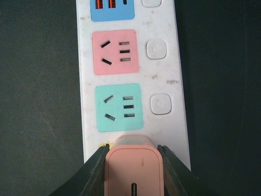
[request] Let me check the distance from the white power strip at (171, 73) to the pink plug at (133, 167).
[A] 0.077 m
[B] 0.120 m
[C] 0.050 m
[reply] A
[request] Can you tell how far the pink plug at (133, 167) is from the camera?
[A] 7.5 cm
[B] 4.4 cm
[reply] A
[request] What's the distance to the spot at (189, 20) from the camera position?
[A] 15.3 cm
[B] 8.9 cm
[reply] A
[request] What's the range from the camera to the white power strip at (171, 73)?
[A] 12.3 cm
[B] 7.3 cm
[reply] A
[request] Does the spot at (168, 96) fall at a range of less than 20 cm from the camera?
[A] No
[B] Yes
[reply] B
